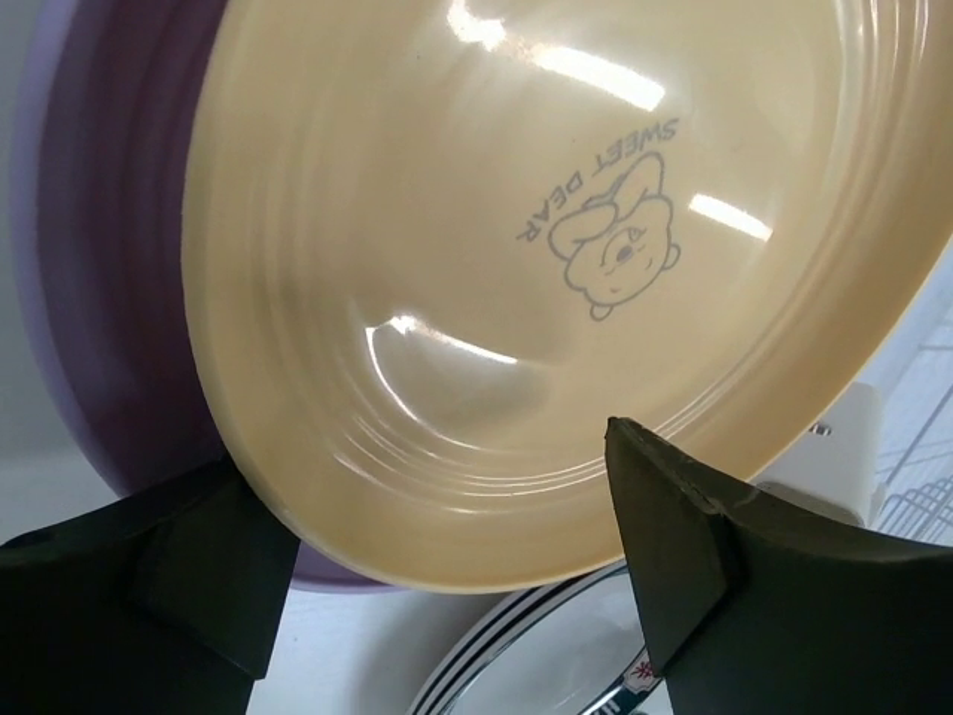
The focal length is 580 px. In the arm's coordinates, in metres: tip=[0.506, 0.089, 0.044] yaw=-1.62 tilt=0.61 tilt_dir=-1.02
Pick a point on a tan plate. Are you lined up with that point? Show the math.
Tan plate: pixel (492, 227)
Going straight down, the gripper lands at: (458, 429)
Gap right in the image ≈ 0.011 m
Gap up in the image ≈ 0.052 m
Image right, in the arm's axes = (cos(yaw), sin(yaw)) = (cos(-1.62), sin(-1.62)) = (-0.049, -0.999)
Image up, in the arm's axes = (-sin(yaw), cos(yaw)) = (0.999, -0.049)
Move = gap right * image right + gap up * image up = 0.011 * (-0.049, -0.999) + 0.052 * (0.999, -0.049) = (0.051, -0.014) m
Goal = tip + move = (0.506, 0.089) + (0.051, -0.014) = (0.557, 0.075) m
Distance to move = sqrt(0.051^2 + (-0.014)^2) = 0.053 m
Lined up (within 0.02 m)? 0.053 >= 0.02, so no
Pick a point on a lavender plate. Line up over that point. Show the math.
Lavender plate: pixel (113, 70)
Going straight down, the gripper lands at: (458, 429)
Gap right in the image ≈ -0.052 m
Gap up in the image ≈ 0.086 m
Image right, in the arm's axes = (cos(yaw), sin(yaw)) = (cos(-1.62), sin(-1.62)) = (-0.049, -0.999)
Image up, in the arm's axes = (-sin(yaw), cos(yaw)) = (0.999, -0.049)
Move = gap right * image right + gap up * image up = -0.052 * (-0.049, -0.999) + 0.086 * (0.999, -0.049) = (0.088, 0.048) m
Goal = tip + move = (0.506, 0.089) + (0.088, 0.048) = (0.594, 0.137) m
Distance to move = sqrt(0.088^2 + 0.048^2) = 0.100 m
Lined up to begin with (within 0.02 m)? 0.100 >= 0.02, so no
